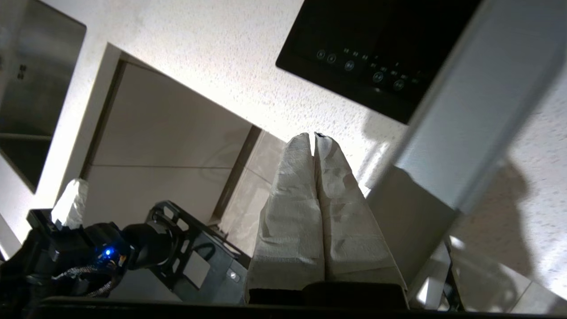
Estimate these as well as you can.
Distance of the surface at (71, 129) relative to the surface at (225, 276)?
62 centimetres
Distance of the surface at (466, 220) relative to the surface at (252, 17)?
45 centimetres
Distance of the surface at (134, 187) relative to the surface at (555, 276)?
110 centimetres
Is the surface at (219, 198) more than 90 centimetres from where the picture was taken? (yes/no)
yes
Is the surface at (225, 276) less than 80 centimetres from the camera? (yes/no)
yes
Please report the distance between the lens and the surface at (555, 276).
29 centimetres
Pick the nearer of the surface at (466, 220) and the surface at (71, 129).
the surface at (466, 220)
